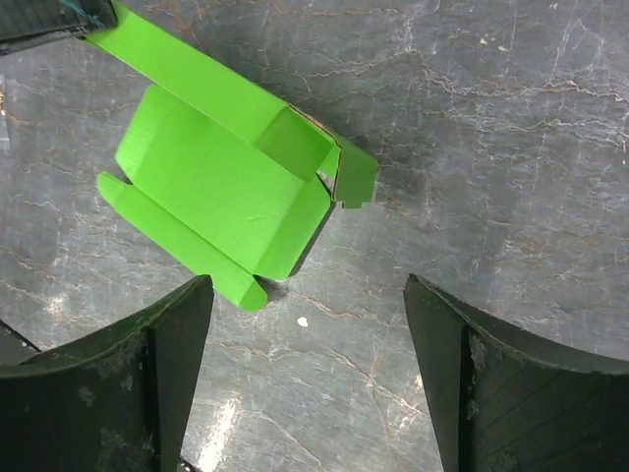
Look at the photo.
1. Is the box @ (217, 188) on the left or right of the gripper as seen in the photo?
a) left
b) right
a)
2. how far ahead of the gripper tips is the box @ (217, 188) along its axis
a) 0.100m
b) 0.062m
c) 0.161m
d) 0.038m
a)
